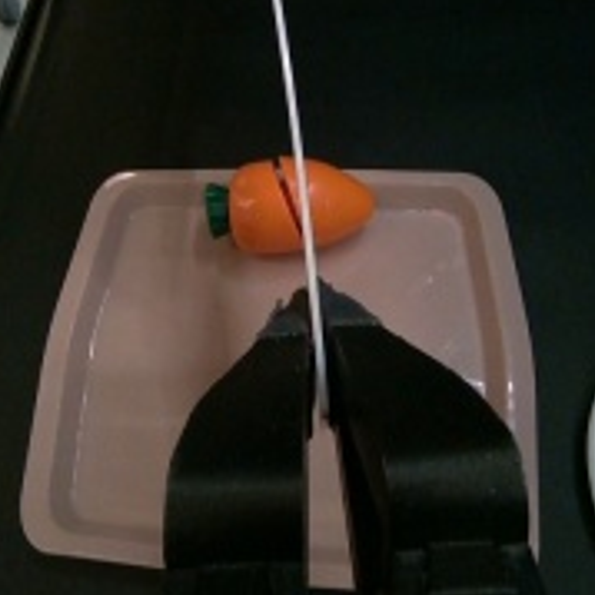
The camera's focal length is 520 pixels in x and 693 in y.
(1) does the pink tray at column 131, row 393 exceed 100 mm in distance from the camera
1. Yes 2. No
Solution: 1.
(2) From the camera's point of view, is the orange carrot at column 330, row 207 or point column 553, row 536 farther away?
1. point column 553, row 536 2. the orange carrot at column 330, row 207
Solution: 2.
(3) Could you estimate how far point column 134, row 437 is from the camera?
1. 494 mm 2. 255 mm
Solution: 2.
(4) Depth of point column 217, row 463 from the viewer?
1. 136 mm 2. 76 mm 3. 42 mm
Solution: 2.
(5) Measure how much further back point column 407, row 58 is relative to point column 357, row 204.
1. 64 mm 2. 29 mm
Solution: 1.
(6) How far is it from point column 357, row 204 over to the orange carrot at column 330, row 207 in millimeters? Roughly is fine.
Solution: 14 mm.
